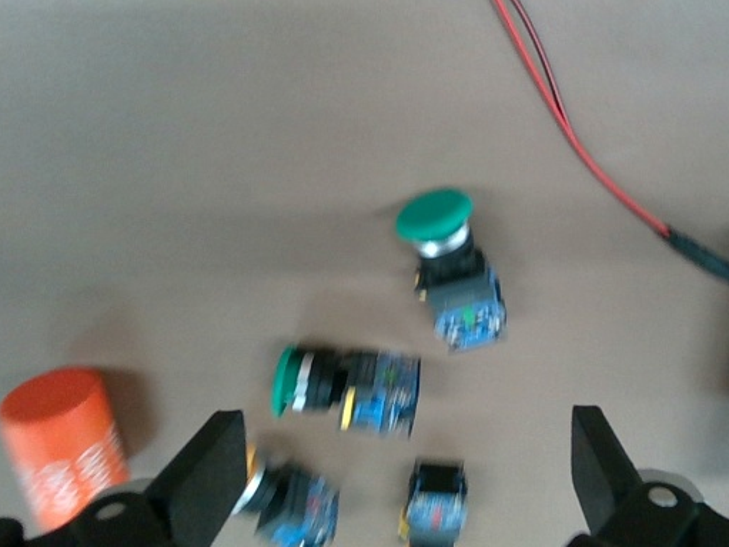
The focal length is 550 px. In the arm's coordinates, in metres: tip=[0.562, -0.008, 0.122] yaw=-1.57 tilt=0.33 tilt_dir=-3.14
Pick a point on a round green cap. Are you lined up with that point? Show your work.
Round green cap: pixel (434, 214)
Where the gripper would land: (423, 250)
Gap right in the picture ≈ 0.005 m
Gap up in the picture ≈ 0.015 m
Picture right, in the arm's axes = (cos(yaw), sin(yaw)) = (cos(-1.57), sin(-1.57)) = (0.001, -1.000)
Picture up, in the arm's axes = (-sin(yaw), cos(yaw)) = (1.000, 0.001)
Move = gap right × picture right + gap up × picture up = 0.005 × (0.001, -1.000) + 0.015 × (1.000, 0.001) = (0.015, -0.005) m
Goal = tip + move = (0.562, -0.008) + (0.015, -0.005) = (0.577, -0.013) m
Distance to move = √(0.015² + (-0.005)²) = 0.016 m
Lined up (within 0.02 m)? 0.016 < 0.02, so yes
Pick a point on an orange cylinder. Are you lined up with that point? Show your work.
Orange cylinder: pixel (57, 424)
Where the gripper would land: (423, 250)
Gap right in the picture ≈ -0.198 m
Gap up in the picture ≈ -0.097 m
Picture right, in the arm's axes = (cos(yaw), sin(yaw)) = (cos(-1.57), sin(-1.57)) = (0.001, -1.000)
Picture up, in the arm's axes = (-sin(yaw), cos(yaw)) = (1.000, 0.001)
Move = gap right × picture right + gap up × picture up = -0.198 × (0.001, -1.000) + (-0.097) × (1.000, 0.001) = (-0.097, 0.198) m
Goal = tip + move = (0.562, -0.008) + (-0.097, 0.198) = (0.465, 0.190) m
Distance to move = √((-0.097)² + 0.198²) = 0.220 m
Lined up (within 0.02 m)? 0.220 ≥ 0.02, so no
